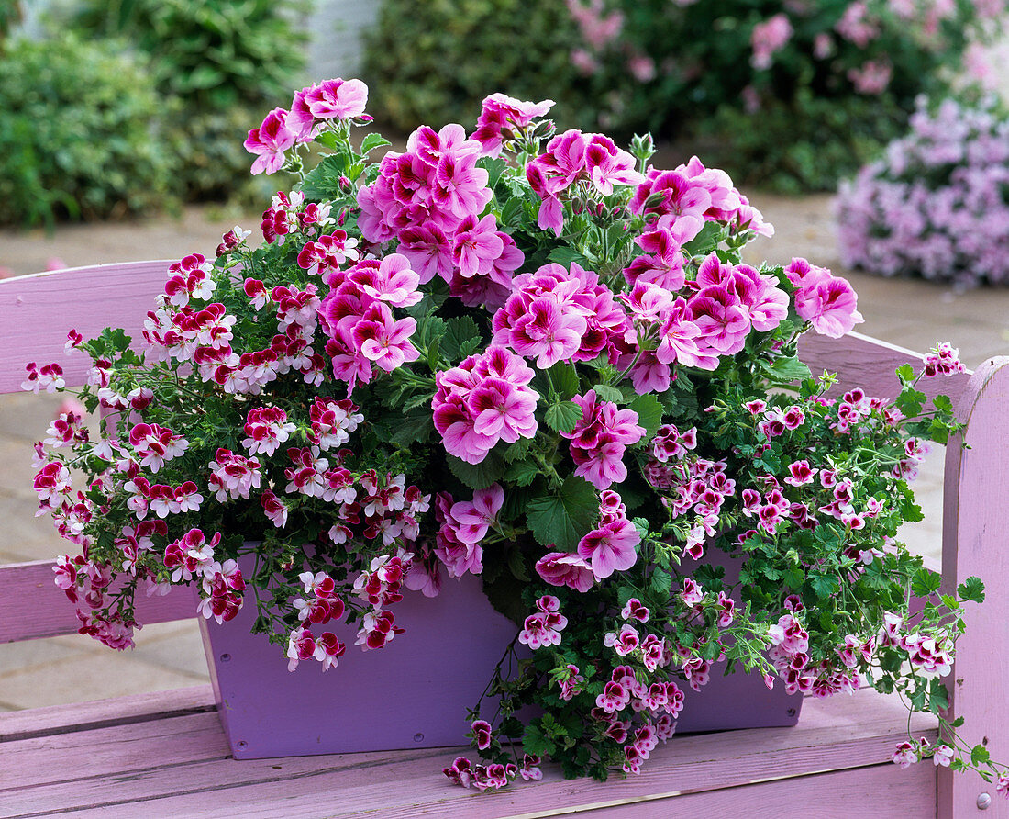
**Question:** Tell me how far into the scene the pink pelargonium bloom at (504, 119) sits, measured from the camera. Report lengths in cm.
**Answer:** 144.6 centimeters

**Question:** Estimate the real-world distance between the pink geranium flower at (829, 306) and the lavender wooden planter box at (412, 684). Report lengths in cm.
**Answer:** 45.6 centimeters

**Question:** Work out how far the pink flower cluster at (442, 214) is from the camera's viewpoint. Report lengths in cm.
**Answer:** 138.1 centimeters

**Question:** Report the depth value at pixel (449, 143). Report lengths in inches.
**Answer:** 54.8 inches

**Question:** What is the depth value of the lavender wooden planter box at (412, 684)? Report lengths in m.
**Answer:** 1.469 meters

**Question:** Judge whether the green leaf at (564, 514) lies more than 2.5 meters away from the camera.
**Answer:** no

